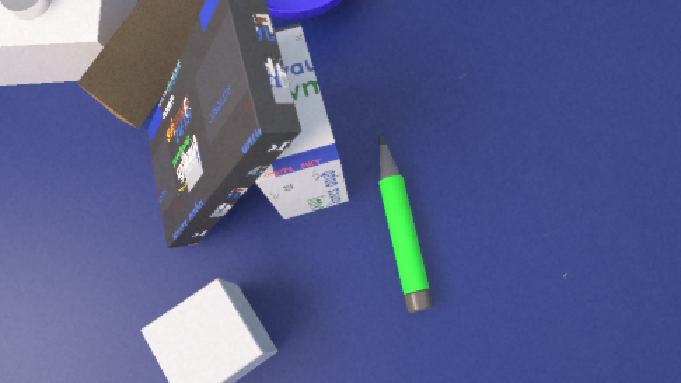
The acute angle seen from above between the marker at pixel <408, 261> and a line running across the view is 79 deg.
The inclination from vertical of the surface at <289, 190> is 0 deg.
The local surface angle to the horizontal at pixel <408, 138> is 0 deg.
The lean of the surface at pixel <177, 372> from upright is 90 deg.
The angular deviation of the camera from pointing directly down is 15 deg.
